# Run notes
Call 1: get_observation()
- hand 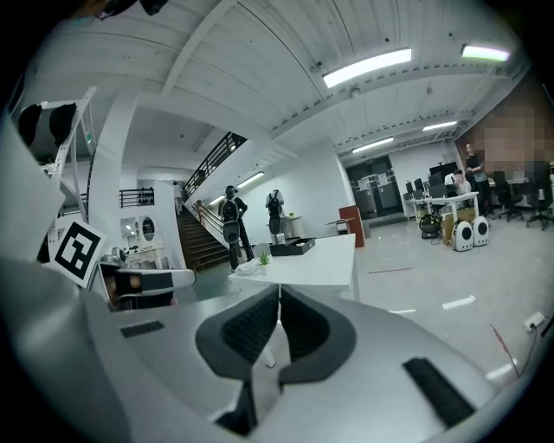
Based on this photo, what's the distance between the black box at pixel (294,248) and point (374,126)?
About 4.03m.

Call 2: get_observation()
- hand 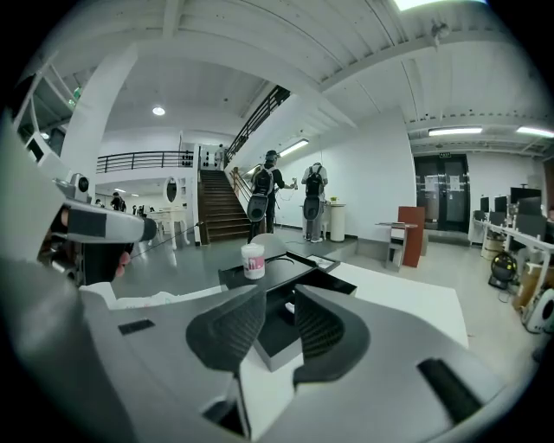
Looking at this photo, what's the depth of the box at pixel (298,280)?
Estimated at 0.31m.

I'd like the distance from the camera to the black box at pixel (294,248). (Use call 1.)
Maybe 0.83m.

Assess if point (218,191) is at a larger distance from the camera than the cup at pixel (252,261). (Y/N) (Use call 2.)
Y

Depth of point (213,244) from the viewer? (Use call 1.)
4.08m, roughly.

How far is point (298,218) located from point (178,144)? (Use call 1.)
It comes to 6.79m.

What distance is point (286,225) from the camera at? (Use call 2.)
Estimated at 4.67m.

